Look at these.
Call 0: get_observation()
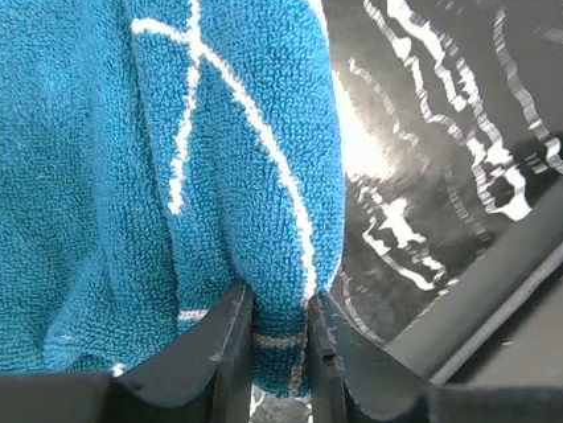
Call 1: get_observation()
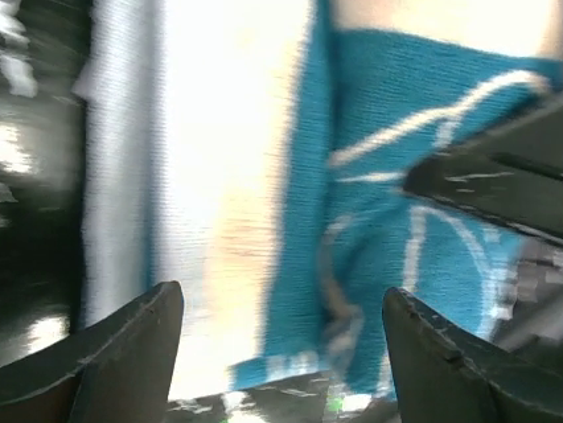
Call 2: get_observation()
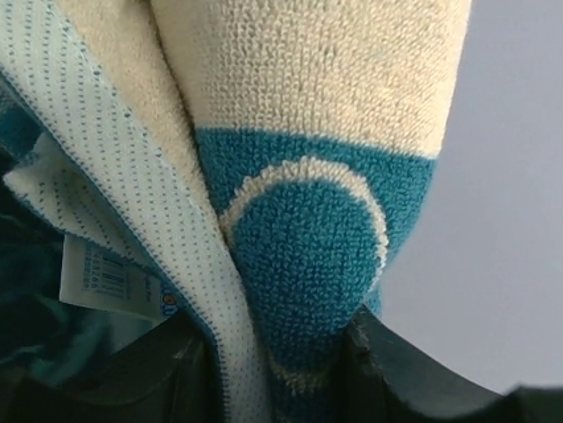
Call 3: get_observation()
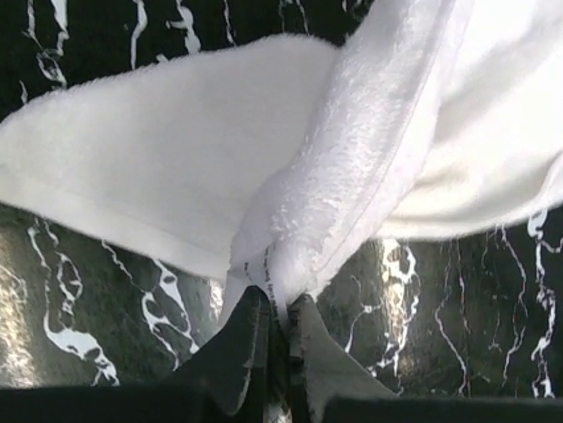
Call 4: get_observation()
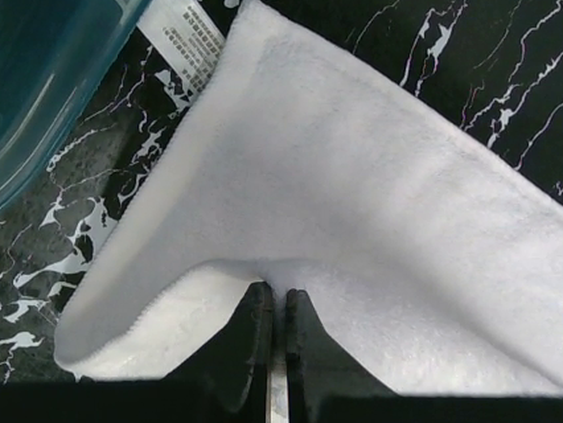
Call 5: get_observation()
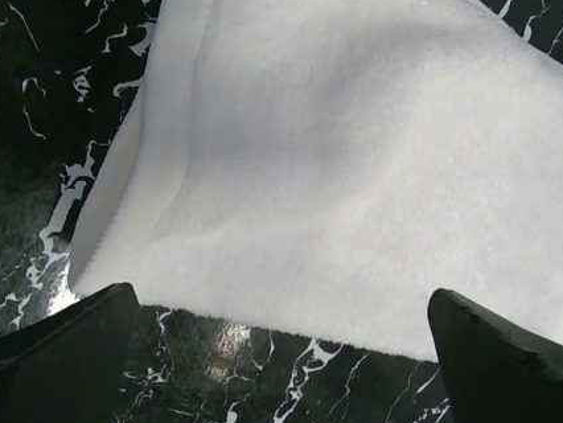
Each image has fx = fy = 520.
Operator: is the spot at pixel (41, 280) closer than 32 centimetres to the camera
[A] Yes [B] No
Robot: A
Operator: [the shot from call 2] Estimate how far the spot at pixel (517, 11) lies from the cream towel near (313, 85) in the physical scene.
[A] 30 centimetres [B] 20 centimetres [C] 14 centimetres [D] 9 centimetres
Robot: B
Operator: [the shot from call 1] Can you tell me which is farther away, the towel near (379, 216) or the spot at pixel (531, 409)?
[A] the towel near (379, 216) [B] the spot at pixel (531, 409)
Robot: A
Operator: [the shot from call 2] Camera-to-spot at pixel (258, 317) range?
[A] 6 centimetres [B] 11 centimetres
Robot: B
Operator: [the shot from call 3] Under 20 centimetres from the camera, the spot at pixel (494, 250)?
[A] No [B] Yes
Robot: A
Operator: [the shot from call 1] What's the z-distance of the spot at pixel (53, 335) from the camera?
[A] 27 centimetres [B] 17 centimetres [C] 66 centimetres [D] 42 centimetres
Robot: B
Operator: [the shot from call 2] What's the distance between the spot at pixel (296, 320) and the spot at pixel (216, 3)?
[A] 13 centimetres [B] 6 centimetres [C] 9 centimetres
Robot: B
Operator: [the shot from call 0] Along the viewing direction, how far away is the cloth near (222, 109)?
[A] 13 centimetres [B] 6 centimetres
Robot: A
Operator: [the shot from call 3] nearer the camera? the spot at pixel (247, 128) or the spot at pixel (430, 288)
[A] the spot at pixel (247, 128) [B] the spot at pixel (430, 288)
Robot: A
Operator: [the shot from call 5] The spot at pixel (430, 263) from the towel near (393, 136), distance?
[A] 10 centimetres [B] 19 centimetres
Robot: A
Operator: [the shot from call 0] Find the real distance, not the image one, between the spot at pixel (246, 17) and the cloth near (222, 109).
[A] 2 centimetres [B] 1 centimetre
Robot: A
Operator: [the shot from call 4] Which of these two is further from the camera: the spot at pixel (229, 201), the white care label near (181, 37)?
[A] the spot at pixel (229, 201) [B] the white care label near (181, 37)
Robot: A
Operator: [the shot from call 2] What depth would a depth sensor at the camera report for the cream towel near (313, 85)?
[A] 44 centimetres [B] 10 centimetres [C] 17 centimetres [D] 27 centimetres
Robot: B
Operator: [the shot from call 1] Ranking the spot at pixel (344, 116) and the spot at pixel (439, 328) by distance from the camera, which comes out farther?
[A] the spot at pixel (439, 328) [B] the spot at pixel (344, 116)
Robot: B
